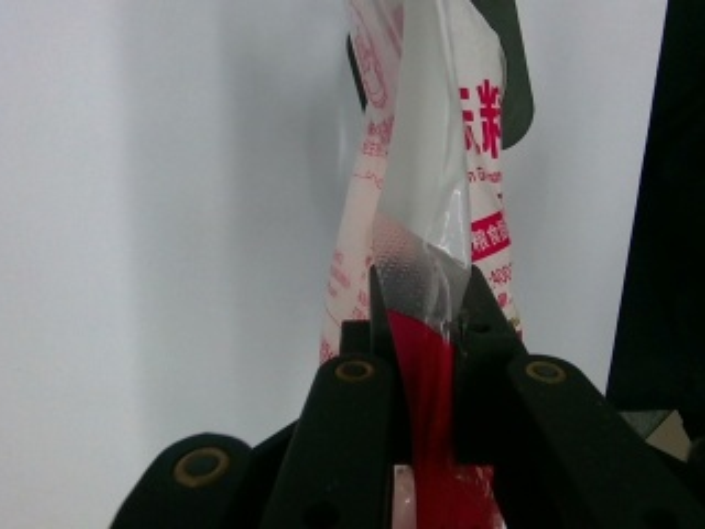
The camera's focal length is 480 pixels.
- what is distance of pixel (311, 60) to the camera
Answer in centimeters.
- 28.7 centimeters
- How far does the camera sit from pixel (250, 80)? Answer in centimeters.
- 29.6 centimeters
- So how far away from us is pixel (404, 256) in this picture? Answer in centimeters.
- 9.3 centimeters
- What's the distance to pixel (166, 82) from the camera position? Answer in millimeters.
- 303 millimeters
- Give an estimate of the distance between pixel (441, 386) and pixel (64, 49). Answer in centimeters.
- 33.5 centimeters
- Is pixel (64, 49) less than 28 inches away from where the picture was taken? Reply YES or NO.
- YES
